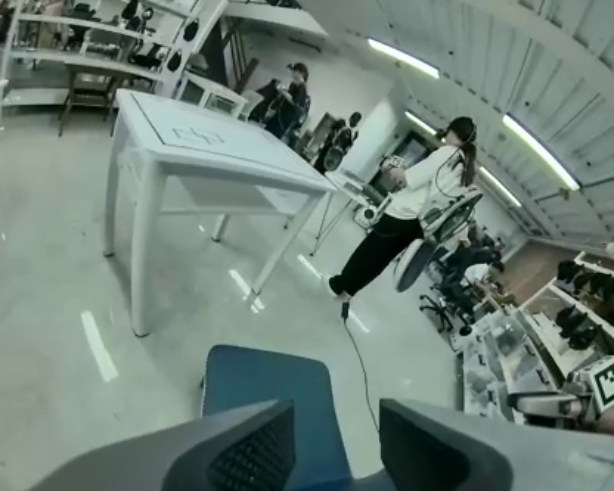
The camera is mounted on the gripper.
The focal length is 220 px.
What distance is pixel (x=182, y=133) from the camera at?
Around 0.57 metres.

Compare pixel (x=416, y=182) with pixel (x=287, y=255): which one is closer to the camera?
Pixel (x=416, y=182).

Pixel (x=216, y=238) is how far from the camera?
Around 1.51 metres.

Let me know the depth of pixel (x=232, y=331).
Around 1.05 metres.

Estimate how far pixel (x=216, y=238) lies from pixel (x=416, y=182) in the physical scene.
Around 1.34 metres.

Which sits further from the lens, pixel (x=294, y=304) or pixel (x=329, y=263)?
Pixel (x=329, y=263).

